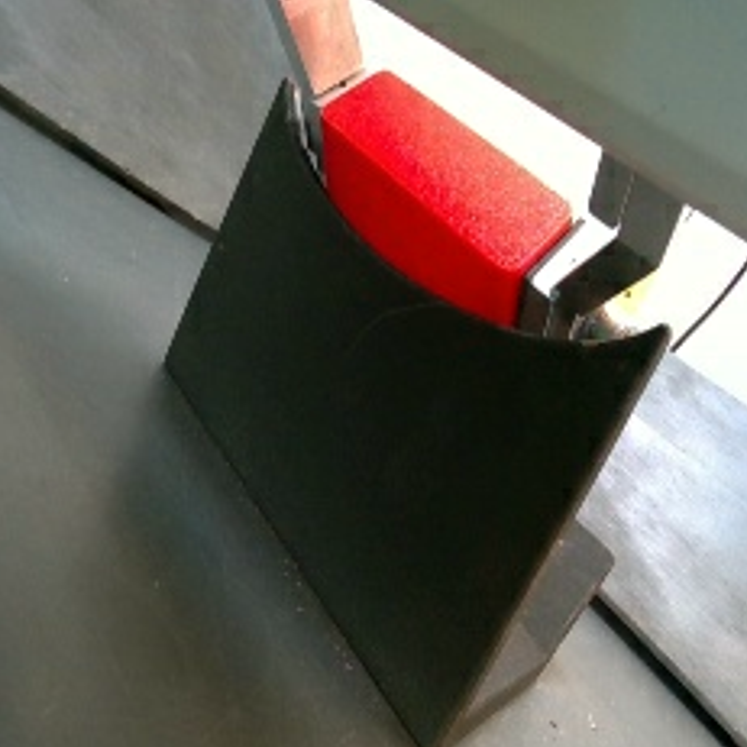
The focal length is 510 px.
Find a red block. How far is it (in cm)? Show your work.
Position in the image: (434, 198)
Edge pixels: (325, 119), (529, 268)
Apparent span = sqrt((529 - 325)^2 + (268 - 119)^2) = 253 px
Actual span ≈ 5.9 cm
Distance = focal length * actual span / apparent span = 510 * 5.9 / 253 = 11.9 cm
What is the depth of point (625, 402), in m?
0.09
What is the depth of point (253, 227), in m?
0.14
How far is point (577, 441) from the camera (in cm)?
9.3
